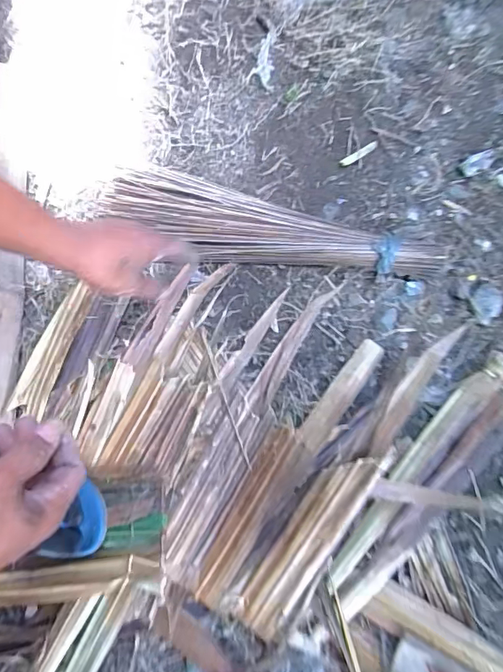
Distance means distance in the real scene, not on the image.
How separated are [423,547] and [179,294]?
495mm

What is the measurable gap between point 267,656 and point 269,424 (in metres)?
0.28

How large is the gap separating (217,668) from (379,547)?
247 millimetres

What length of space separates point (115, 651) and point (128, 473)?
0.22m

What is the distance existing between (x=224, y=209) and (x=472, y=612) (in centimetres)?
62.6

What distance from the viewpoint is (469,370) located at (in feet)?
2.37

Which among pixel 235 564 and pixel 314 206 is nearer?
pixel 235 564

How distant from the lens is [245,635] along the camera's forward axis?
2.066ft

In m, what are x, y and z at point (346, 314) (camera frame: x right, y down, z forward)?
(0.146, -0.033, 0.743)

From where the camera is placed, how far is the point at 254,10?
0.92m

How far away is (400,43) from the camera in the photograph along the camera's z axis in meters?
0.92

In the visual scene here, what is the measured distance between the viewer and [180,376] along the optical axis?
684mm

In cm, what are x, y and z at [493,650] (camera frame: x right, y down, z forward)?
(29.8, 38.6, 60.1)

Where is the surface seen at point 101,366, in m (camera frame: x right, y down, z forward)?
(-0.215, 0.044, 0.699)

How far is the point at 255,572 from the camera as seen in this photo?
2.006 ft

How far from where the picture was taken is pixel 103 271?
437 mm

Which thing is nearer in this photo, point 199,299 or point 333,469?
point 333,469

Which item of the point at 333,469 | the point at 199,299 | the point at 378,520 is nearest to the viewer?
the point at 333,469

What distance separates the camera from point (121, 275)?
450mm

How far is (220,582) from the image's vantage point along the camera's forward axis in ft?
2.03

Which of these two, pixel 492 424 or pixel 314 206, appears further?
pixel 314 206

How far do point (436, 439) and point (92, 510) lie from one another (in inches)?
18.85

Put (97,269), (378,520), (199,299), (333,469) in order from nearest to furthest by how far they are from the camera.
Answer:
(97,269) < (333,469) < (378,520) < (199,299)
